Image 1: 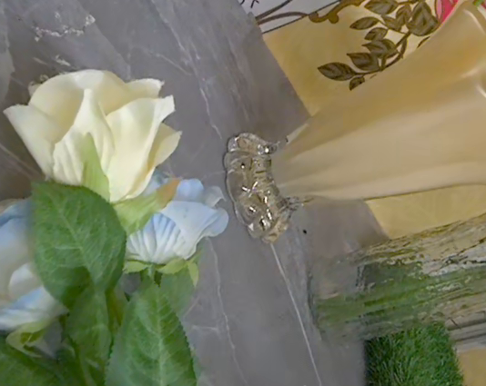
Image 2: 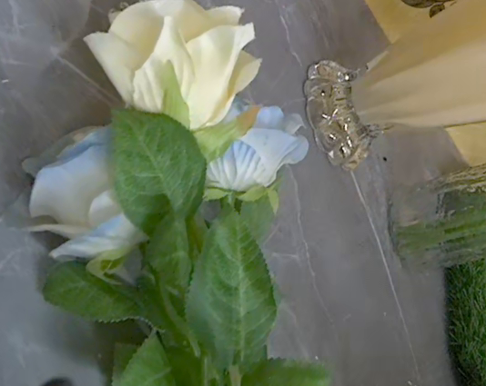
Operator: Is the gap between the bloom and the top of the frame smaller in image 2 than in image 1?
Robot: yes
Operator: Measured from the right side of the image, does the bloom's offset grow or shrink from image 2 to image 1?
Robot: grow
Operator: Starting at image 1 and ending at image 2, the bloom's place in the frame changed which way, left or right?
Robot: right
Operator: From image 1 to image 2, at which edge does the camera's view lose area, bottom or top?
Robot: top
